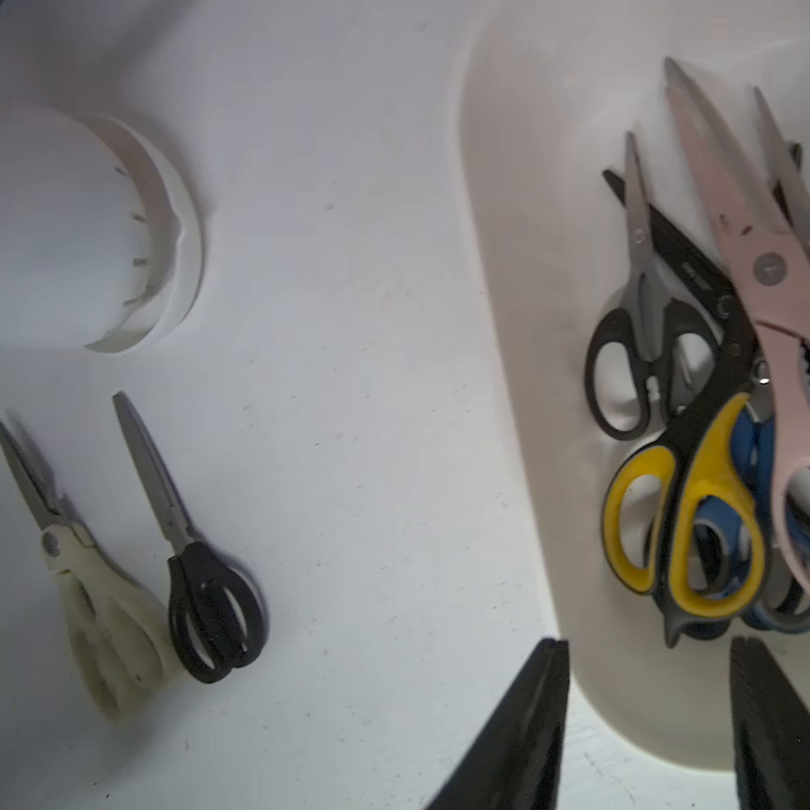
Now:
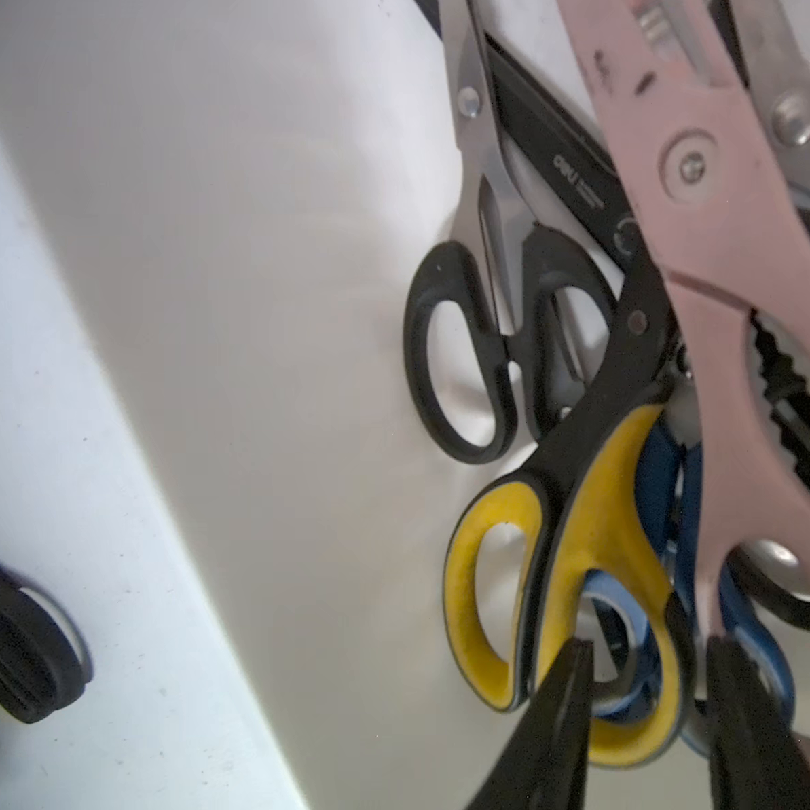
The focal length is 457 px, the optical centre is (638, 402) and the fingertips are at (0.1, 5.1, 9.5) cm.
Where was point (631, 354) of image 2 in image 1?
[731, 366]
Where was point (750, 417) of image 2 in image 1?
[804, 393]
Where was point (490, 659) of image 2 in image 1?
[630, 567]
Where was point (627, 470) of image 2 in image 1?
[727, 435]
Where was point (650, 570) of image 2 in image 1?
[748, 486]
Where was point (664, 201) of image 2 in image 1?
[756, 285]
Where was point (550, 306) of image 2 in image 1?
[675, 347]
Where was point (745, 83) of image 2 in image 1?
[793, 231]
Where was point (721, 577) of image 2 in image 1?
[790, 485]
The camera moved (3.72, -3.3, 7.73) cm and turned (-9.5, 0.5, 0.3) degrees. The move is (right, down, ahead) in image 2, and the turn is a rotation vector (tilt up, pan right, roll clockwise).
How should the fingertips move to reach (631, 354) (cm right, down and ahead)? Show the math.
Same point in image 1: (731, 366)
Lens distortion: small
Corrected for the turn = (731, 366) rotated by (9.5, -0.5, -0.3) degrees = (729, 288)
Parallax in x = 729 − 631 = 98 px
Pixels from centre = 729 − 638 = 91 px
Depth = (focal length × move right − pixels from centre × move ahead) ÷ parallax = (457 × 3.72 − 91 × 7.73) ÷ 98 = (1700.04 − 703.43) ÷ 98 = 996.61 ÷ 98 = 10.2 cm
Right of the camera = (x − centre x) × depth ÷ focal length = (631 − 638) × 10.2 ÷ 457 = -0.2 cm
Down from the camera = (y − centre y) × depth ÷ focal length = (354 − 402) × 10.2 ÷ 457 = -1.1 cm
Offset = (right, down, depth) − fingertips = (-0.2, -1.1, 10.2) − (0.1, 5.1, 9.5) = (-0.3, -6.2, 0.7) cm
Between the fingers? no
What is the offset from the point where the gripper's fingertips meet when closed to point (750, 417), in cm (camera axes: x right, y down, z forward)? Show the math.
Same point in image 1: (804, 393)
Lens distortion: small
Corrected for the turn = (804, 393) rotated by (9.5, -0.5, -0.3) degrees = (802, 316)
Parallax in y = 316 − 417 = -101 px
Pixels from centre = 316 − 402 = -86 px
Depth = (focal length × move down − pixels from centre × move ahead) ÷ parallax = (457 × (-3.3) − (-86) × 7.73) ÷ (-101) = (-1508.1 − (-664.78)) ÷ (-101) = -843.32 ÷ (-101) = 8.3 cm
Right of the camera = (x − centre x) × depth ÷ focal length = (750 − 638) × 8.3 ÷ 457 = 2.0 cm
Down from the camera = (y − centre y) × depth ÷ focal length = (417 − 402) × 8.3 ÷ 457 = 0.3 cm
Offset = (right, down, depth) − fingertips = (2.0, 0.3, 8.3) − (0.1, 5.1, 9.5) = (1.9, -4.8, -1.2) cm
Between the fingers? no
